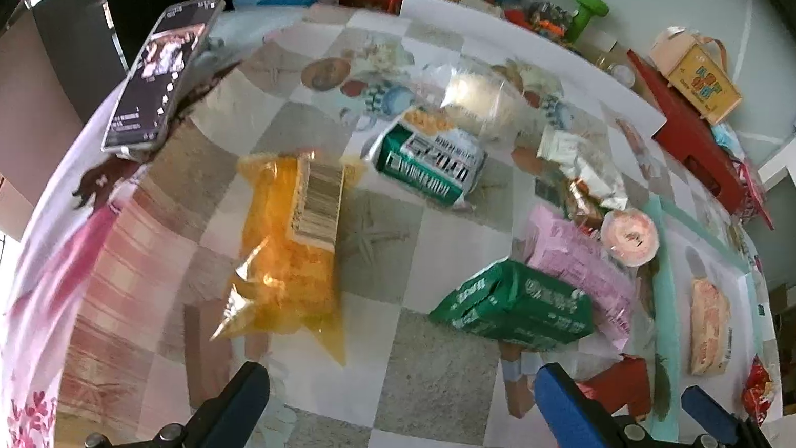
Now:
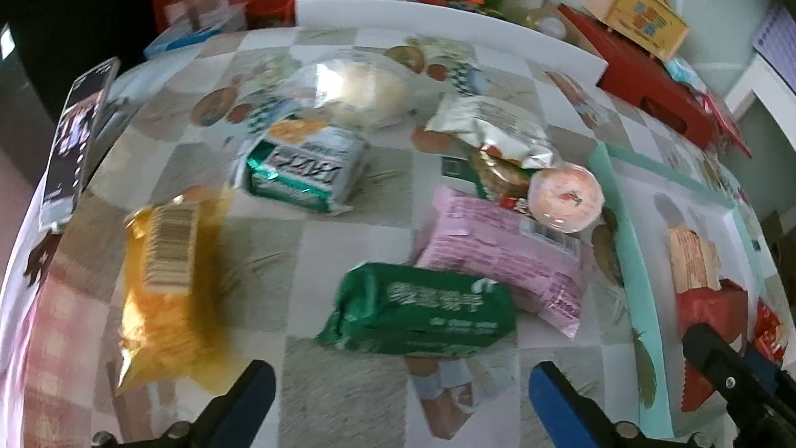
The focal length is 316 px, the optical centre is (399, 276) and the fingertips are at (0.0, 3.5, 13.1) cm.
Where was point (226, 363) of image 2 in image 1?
[340, 324]
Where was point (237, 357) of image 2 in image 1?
[351, 320]
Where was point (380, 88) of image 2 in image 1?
[501, 107]
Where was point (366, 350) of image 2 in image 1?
[476, 332]
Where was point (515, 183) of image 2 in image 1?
[593, 216]
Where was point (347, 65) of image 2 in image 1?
[475, 77]
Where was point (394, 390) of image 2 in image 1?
[487, 370]
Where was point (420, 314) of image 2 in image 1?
[542, 308]
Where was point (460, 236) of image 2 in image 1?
[562, 252]
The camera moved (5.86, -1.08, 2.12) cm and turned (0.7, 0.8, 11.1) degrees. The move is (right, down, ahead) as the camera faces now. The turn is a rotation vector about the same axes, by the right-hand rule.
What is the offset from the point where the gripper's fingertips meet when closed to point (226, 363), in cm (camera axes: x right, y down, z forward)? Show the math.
Same point in image 1: (340, 324)
Lens distortion: too large to triangulate
Depth by eye ~ 13.9 cm
Right of the camera ~ -8.8 cm
Down from the camera ~ 4.4 cm
Offset = (right, down, depth) - fingertips = (-8.8, 4.4, 13.9) - (0.0, 3.5, 13.1) = (-8.8, 0.9, 0.8) cm
Is that point where the fingertips would close? no
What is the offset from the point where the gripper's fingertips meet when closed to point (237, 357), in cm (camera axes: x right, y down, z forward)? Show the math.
Same point in image 1: (351, 320)
Lens distortion: too large to triangulate
Depth by eye ~ 14.1 cm
Right of the camera ~ -8.2 cm
Down from the camera ~ 4.1 cm
Offset = (right, down, depth) - fingertips = (-8.2, 4.1, 14.1) - (0.0, 3.5, 13.1) = (-8.2, 0.6, 1.0) cm
Is that point where the fingertips would close? no
